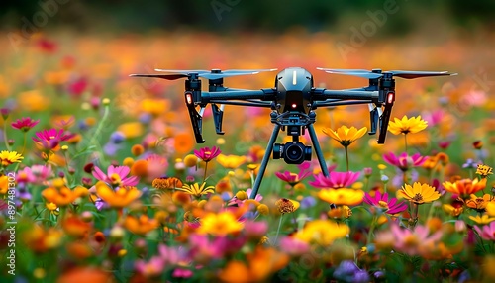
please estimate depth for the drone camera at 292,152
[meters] 2.11 meters
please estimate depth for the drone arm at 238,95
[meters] 2.13 meters
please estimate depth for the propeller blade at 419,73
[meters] 2.13 meters
